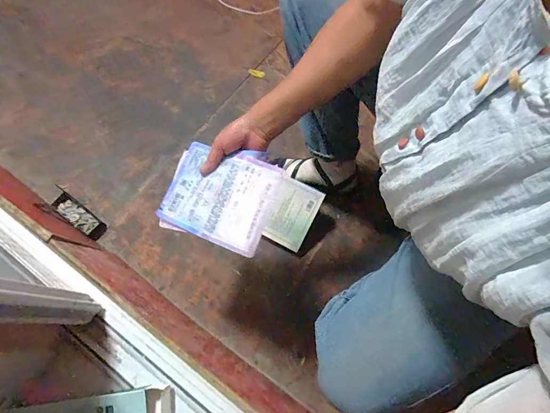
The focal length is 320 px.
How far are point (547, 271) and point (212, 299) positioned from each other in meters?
0.641

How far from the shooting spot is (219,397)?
0.456 meters

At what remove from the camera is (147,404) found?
0.428m

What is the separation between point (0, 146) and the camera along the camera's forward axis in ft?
2.780

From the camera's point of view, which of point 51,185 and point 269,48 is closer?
point 51,185

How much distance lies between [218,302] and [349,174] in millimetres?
407

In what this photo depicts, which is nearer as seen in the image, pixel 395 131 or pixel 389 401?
pixel 395 131

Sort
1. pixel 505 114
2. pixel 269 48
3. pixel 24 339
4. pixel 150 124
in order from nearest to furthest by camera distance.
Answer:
pixel 505 114, pixel 24 339, pixel 150 124, pixel 269 48

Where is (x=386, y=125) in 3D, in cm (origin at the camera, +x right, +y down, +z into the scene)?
(10.5, -7.6, 30.4)

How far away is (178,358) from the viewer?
1.565 feet

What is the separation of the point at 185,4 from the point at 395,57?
0.979m

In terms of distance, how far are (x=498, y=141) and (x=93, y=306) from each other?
52.4 cm

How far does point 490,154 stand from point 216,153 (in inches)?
14.27

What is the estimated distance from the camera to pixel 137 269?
742 millimetres

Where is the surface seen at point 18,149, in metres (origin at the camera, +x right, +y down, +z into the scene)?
(-0.666, -0.148, 0.838)

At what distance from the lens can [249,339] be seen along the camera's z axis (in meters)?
0.679

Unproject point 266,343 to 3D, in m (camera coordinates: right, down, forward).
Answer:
(-0.018, 0.288, 0.678)

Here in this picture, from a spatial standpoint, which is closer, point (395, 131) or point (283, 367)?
point (395, 131)

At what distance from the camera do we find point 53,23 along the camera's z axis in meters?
1.071

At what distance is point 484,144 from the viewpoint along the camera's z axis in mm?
191

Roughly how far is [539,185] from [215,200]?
1.226ft

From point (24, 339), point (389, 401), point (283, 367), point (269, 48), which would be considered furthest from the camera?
point (269, 48)

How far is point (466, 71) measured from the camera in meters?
0.208
